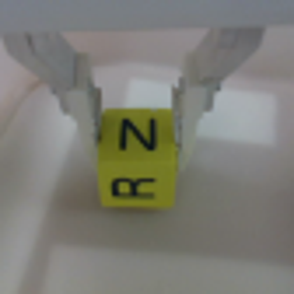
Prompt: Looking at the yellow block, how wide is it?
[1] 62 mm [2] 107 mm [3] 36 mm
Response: 3

